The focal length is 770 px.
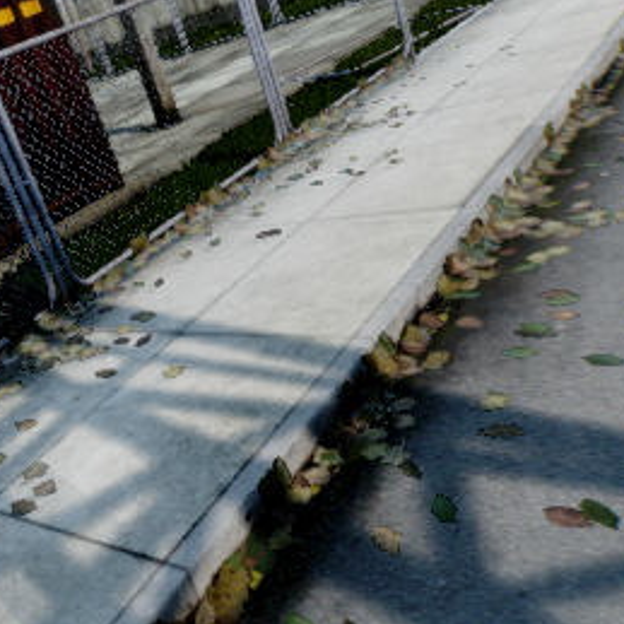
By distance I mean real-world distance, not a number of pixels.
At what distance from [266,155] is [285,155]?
24cm

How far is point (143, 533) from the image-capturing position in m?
3.48

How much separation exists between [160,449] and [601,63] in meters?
6.93

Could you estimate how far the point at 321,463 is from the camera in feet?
12.9

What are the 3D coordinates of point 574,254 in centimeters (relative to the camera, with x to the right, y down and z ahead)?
(159, -38, 533)

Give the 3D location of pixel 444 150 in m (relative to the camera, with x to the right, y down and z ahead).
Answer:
(1.14, -1.50, 7.42)

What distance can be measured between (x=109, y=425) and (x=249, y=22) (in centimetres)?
554

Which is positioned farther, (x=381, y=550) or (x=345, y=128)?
(x=345, y=128)

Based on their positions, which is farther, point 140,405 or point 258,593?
point 140,405

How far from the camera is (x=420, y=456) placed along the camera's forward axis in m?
3.86

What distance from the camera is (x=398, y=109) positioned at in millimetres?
9399

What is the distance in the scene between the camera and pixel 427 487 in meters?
3.65

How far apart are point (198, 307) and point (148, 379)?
38.6 inches

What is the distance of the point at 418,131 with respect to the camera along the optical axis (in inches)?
326

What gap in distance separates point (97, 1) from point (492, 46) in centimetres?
3117

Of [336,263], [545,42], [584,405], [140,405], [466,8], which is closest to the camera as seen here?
[584,405]

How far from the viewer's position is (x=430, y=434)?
3993mm

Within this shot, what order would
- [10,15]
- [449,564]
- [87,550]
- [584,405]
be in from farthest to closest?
1. [10,15]
2. [584,405]
3. [87,550]
4. [449,564]

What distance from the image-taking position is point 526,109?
7836mm

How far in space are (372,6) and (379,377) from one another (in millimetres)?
18293

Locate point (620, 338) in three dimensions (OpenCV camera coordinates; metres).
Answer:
(1.51, 0.12, 4.35)

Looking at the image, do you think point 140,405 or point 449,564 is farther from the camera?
point 140,405

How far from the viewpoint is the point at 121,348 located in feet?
17.7
